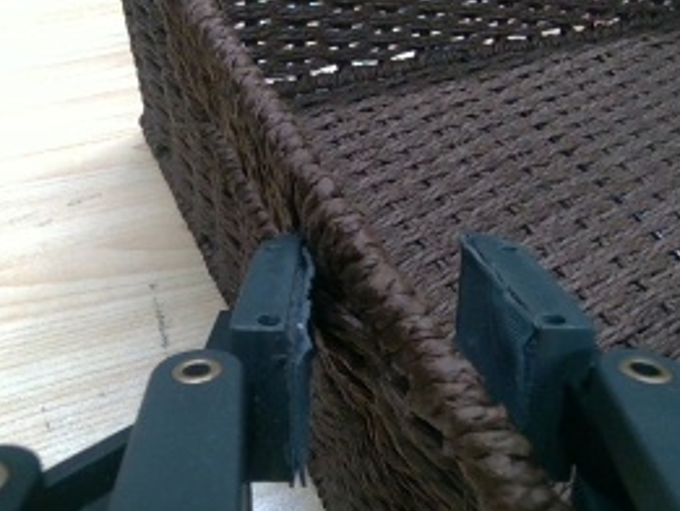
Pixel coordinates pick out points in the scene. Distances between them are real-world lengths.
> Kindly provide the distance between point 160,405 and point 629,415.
Approximately 5.2 cm.
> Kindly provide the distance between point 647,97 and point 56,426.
Approximately 32.2 cm.
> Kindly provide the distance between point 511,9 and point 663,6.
Approximately 12.3 cm.
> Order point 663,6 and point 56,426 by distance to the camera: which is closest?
Point 56,426.
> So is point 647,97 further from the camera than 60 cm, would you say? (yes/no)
No.
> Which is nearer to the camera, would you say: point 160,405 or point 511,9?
Point 160,405.
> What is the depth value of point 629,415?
Approximately 6.3 cm.
